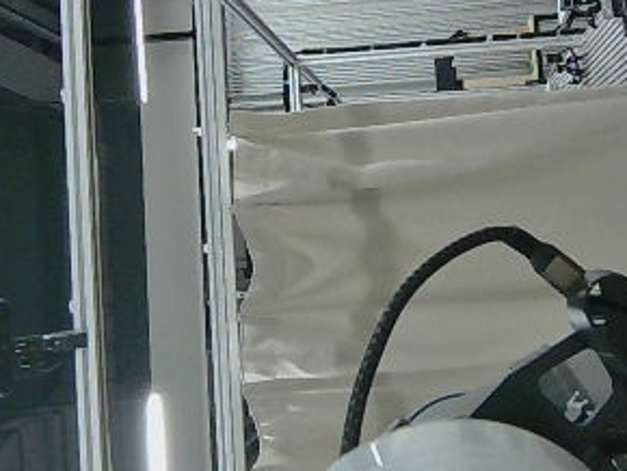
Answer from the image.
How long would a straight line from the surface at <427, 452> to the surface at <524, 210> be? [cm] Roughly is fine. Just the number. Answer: 162
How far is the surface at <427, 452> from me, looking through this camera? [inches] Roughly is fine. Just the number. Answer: 11
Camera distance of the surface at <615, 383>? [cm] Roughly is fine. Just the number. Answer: 36
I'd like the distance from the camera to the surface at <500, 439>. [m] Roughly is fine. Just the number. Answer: 0.30
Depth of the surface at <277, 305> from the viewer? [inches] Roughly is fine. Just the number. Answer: 77
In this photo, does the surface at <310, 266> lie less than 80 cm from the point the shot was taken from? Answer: no
